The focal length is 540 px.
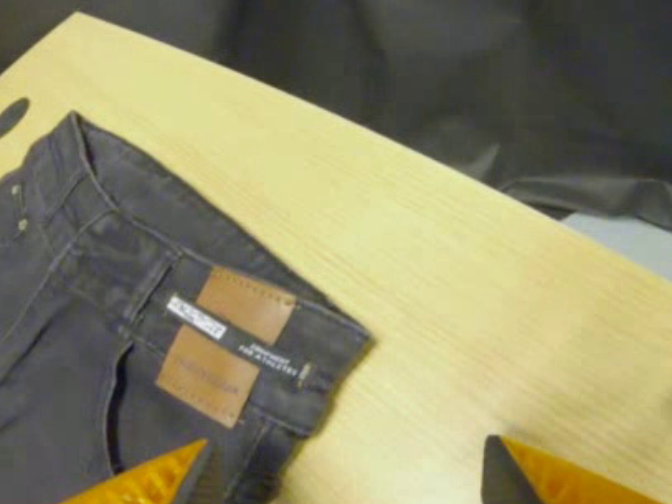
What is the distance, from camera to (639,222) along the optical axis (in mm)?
1080

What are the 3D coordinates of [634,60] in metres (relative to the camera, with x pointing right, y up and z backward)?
(0.461, 0.332, -0.678)

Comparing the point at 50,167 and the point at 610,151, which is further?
the point at 610,151

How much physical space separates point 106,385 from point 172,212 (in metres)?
0.101

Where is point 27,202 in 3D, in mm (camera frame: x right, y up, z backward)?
(-207, 36, -313)

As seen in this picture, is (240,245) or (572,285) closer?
(572,285)

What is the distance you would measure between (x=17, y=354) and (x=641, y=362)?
28.6cm

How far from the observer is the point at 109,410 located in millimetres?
212

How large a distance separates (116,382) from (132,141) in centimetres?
18.5

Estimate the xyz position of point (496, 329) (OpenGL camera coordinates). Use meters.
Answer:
(0.057, -0.032, -0.183)

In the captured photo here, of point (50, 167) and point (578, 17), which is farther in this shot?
point (578, 17)

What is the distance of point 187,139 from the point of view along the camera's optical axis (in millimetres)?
300

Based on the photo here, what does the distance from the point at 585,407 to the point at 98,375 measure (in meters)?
0.202

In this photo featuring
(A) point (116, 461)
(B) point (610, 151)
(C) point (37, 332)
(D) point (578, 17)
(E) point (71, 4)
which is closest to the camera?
(A) point (116, 461)

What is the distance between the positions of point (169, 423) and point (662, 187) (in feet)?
3.499

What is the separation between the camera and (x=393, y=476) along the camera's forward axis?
6.63 inches

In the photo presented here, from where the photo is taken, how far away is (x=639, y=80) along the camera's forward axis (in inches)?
27.96

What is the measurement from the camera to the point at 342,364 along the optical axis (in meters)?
0.192

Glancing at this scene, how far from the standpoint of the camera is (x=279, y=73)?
77.0 centimetres

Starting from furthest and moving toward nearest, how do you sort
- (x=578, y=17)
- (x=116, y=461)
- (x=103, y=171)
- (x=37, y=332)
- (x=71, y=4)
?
(x=578, y=17) > (x=71, y=4) > (x=103, y=171) > (x=37, y=332) > (x=116, y=461)

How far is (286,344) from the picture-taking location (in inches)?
7.90

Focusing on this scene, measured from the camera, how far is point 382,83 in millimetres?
914

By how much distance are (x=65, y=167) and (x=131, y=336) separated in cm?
16.1
